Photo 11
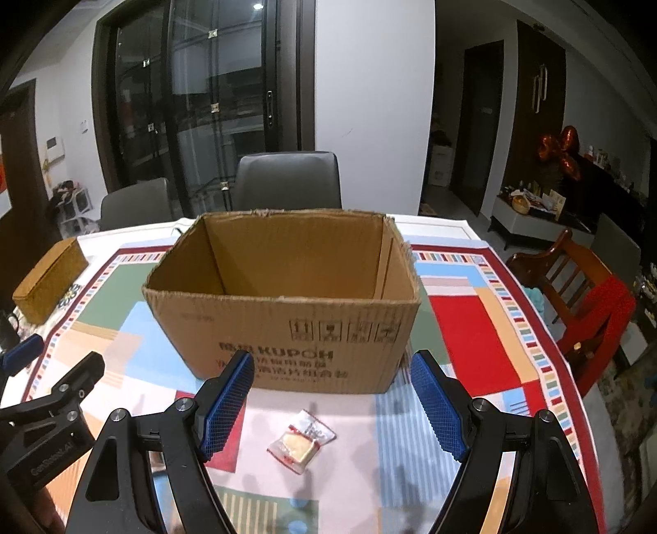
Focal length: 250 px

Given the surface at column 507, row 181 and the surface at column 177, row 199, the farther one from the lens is the surface at column 507, row 181.
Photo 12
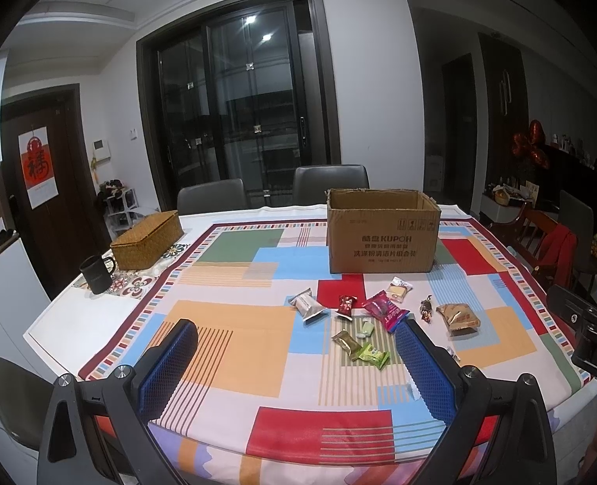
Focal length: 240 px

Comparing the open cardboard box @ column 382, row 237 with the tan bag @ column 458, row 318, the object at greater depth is the open cardboard box.
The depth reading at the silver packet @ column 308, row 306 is 0.4 meters.
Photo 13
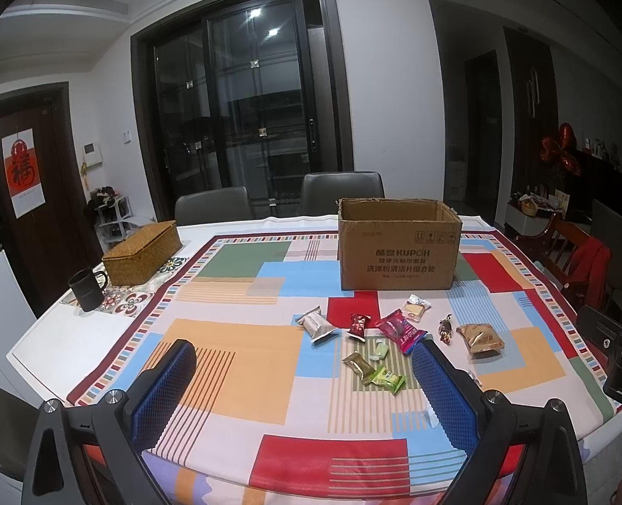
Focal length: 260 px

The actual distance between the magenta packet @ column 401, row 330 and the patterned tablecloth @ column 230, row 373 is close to 0.3 meters.
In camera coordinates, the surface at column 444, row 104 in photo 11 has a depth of 2.6 meters.
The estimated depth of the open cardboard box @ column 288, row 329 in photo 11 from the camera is 0.2 meters.
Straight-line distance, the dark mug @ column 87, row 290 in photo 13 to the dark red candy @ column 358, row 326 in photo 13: 0.7 meters.
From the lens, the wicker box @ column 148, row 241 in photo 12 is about 0.6 meters away.
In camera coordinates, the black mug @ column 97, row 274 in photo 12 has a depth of 0.5 meters.
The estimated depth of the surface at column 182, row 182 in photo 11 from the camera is 1.3 meters.
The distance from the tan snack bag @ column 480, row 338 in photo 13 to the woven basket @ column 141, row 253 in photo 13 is 0.8 meters.
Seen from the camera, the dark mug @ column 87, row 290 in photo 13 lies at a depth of 0.5 meters.
